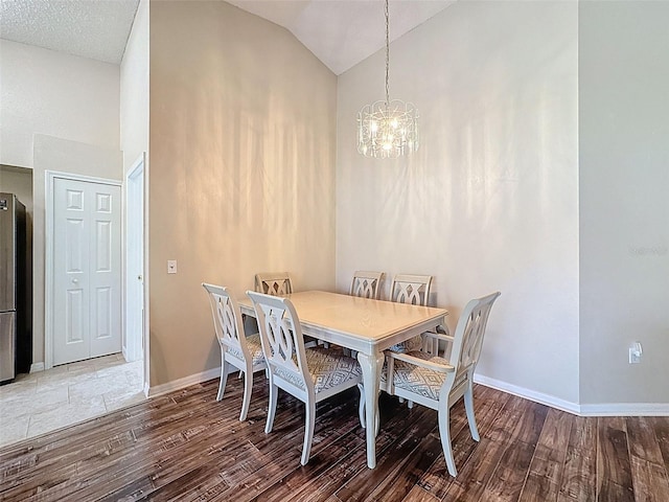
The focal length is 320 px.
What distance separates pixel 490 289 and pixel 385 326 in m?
1.36

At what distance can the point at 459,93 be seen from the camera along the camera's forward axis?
3033 millimetres

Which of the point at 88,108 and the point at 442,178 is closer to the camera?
the point at 442,178

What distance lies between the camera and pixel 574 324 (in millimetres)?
2443

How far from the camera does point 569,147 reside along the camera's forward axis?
2.43 meters

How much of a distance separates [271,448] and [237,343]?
751mm

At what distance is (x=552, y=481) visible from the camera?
173 cm

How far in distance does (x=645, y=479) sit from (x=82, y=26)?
5.79m

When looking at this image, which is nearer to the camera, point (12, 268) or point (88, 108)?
point (12, 268)

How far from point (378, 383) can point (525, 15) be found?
3115mm

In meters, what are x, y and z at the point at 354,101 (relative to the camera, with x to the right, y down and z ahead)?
(0.26, -1.87, 3.99)

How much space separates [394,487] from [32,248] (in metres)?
4.05

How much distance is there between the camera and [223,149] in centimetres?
308

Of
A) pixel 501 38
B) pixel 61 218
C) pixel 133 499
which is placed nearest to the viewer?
pixel 133 499

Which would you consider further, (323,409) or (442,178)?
(442,178)

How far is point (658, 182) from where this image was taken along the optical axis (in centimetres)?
232

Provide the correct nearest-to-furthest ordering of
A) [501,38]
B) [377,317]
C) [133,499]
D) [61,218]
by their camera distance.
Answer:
[133,499], [377,317], [501,38], [61,218]

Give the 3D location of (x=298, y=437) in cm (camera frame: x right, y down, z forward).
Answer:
(-24, 124, 211)

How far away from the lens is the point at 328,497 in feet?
5.31

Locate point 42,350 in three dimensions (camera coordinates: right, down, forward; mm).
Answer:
(-3001, 1025, 3264)

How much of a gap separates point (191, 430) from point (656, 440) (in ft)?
10.2

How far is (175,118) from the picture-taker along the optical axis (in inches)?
110

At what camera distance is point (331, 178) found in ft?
13.6
